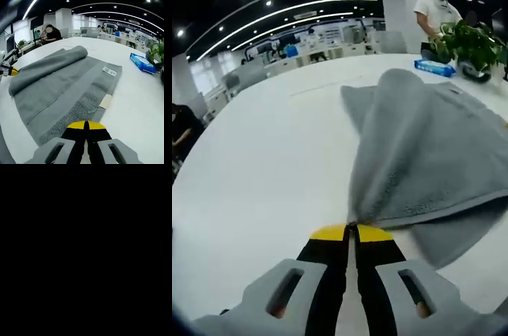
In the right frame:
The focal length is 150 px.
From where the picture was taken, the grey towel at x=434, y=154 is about 0.154 meters away.
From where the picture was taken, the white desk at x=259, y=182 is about 0.181 meters away.
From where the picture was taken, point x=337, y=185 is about 0.158 meters away.
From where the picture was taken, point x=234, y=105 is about 0.546 meters away.
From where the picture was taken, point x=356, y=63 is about 0.585 meters away.
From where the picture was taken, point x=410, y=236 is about 0.110 meters away.
